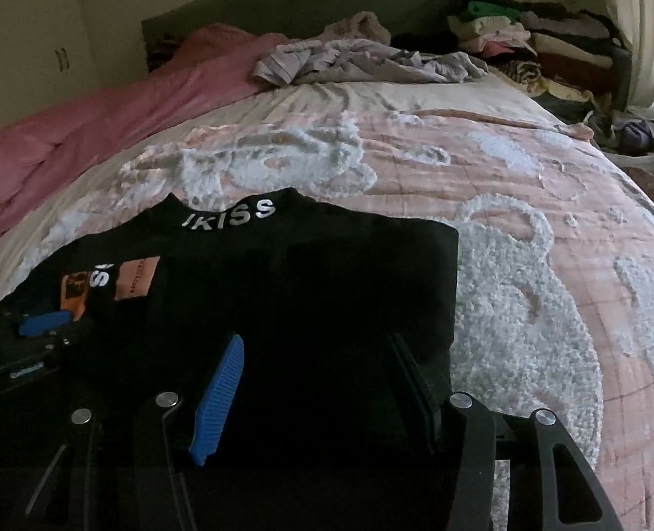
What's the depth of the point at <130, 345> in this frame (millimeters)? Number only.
174
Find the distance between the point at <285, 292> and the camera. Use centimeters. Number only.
19.7
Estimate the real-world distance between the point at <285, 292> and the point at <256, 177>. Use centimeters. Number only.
19.9
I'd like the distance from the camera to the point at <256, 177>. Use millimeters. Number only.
345
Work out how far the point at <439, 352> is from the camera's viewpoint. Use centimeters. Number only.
15.1
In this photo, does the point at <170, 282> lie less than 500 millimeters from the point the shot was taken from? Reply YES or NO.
YES
